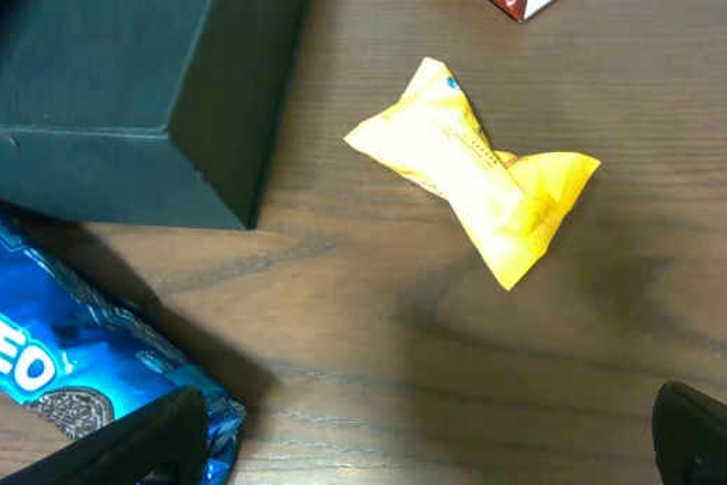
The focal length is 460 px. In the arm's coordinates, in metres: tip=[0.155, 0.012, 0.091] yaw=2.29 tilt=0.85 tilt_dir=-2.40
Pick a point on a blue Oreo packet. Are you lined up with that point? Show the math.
Blue Oreo packet: pixel (71, 351)
Spot straight below the gripper: (429, 438)
Error right in the picture ~ -0.131 m
Error up in the picture ~ 0.025 m
Picture right, in the arm's axes = (cos(yaw), sin(yaw)) = (cos(2.29), sin(2.29)) = (-0.659, 0.752)
Picture up, in the arm's axes = (-sin(yaw), cos(yaw)) = (-0.752, -0.659)
Move = error right * picture right + error up * picture up = -0.131 * (-0.659, 0.752) + 0.025 * (-0.752, -0.659) = (0.068, -0.115) m
New position = tip + move = (0.155, 0.012) + (0.068, -0.115) = (0.223, -0.103) m
Length of the move = sqrt(0.068**2 + (-0.115)**2) = 0.134 m
Lined up (within 0.02 m)? 0.134 >= 0.02, so no
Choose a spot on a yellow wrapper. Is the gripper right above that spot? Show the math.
Yellow wrapper: pixel (509, 195)
Spot straight below the gripper: (429, 438)
Error right in the picture ~ 0.032 m
Error up in the picture ~ 0.090 m
Picture right, in the arm's axes = (cos(yaw), sin(yaw)) = (cos(2.29), sin(2.29)) = (-0.659, 0.752)
Picture up, in the arm's axes = (-sin(yaw), cos(yaw)) = (-0.752, -0.659)
Move = error right * picture right + error up * picture up = 0.032 * (-0.659, 0.752) + 0.090 * (-0.752, -0.659) = (-0.089, -0.035) m
New position = tip + move = (0.155, 0.012) + (-0.089, -0.035) = (0.066, -0.023) m
Length of the move = sqrt((-0.089)**2 + (-0.035)**2) = 0.096 m
Lined up (within 0.02 m)? 0.096 >= 0.02, so no
